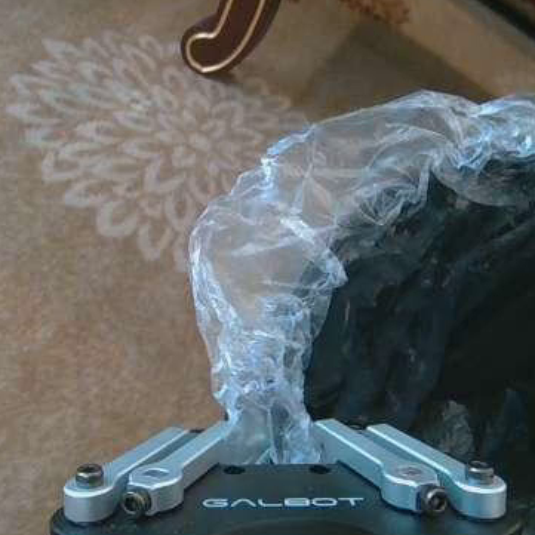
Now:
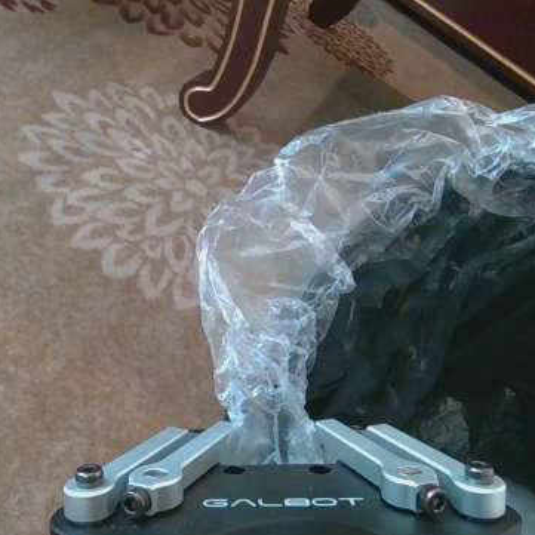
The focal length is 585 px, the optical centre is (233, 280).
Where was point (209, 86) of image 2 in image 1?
[212, 35]
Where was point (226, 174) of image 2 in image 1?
[231, 127]
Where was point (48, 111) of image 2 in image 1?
[38, 61]
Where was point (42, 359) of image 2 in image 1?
[31, 325]
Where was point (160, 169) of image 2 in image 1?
[161, 122]
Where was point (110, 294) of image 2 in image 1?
[106, 255]
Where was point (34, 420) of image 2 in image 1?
[22, 390]
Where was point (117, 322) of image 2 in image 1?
[113, 285]
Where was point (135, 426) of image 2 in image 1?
[133, 396]
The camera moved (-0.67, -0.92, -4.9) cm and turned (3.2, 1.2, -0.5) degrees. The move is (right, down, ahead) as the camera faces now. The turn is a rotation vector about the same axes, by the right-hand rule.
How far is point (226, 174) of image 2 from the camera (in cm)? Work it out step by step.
Same point in image 1: (231, 127)
Lens distortion: small
Corrected for the turn = (231, 127) rotated by (-3.2, -1.2, 0.5) degrees = (220, 161)
Parallax in y = 161 - 174 = -13 px
Pixels from centre = 161 - 280 = -119 px
Depth = (focal length * move down - pixels from centre * move ahead) / parallax = (585 * (-0.92) - (-119) * (-4.9)) / (-13) = (-538.2 - 583.1) / (-13) = -1121.3 / (-13) = 86.3 cm
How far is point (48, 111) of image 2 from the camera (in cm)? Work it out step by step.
Same point in image 1: (38, 61)
Lens distortion: small
Corrected for the turn = (38, 61) rotated by (-3.2, -1.2, 0.5) degrees = (30, 94)
Parallax in x = 30 - 48 = -18 px
Pixels from centre = 30 - 233 = -203 px
Depth = (focal length * move right - pixels from centre * move ahead) / parallax = (585 * (-0.67) - (-203) * (-4.9)) / (-18) = (-391.95 - 994.7) / (-18) = -1386.65 / (-18) = 77.0 cm
